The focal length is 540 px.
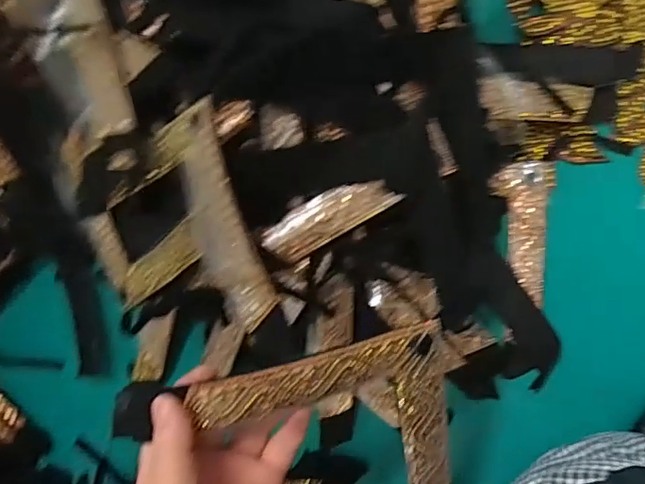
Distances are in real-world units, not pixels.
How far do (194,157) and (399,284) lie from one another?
0.183 meters

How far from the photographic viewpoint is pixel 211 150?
35.6 centimetres

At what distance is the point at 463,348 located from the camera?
0.434m

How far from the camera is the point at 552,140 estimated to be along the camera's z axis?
42.9cm

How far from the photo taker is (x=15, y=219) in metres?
0.562

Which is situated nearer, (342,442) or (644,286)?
(644,286)

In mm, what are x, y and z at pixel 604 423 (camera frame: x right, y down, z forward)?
(243, 157, 424)

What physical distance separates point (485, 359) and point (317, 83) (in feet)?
0.860

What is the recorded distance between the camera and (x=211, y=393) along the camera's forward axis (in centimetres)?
28.6

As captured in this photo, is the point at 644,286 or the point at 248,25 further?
the point at 644,286

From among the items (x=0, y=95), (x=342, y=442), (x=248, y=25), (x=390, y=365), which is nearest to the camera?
(x=390, y=365)

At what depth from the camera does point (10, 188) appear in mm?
543

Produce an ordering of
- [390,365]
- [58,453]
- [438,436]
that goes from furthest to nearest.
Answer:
[58,453] > [438,436] > [390,365]

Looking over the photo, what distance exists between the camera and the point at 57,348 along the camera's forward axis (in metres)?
0.575

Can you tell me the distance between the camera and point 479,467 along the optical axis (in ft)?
1.450

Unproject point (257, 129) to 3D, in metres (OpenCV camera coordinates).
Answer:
(-0.042, -0.080, 0.404)

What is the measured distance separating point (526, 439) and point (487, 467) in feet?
0.135

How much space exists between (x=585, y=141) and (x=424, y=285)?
182 millimetres

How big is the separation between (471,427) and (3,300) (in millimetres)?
462

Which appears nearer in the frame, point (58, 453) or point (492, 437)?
point (492, 437)

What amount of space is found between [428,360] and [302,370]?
0.077 meters

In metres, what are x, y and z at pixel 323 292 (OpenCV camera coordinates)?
(0.005, 0.041, 0.438)

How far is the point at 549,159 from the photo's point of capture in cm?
43.0
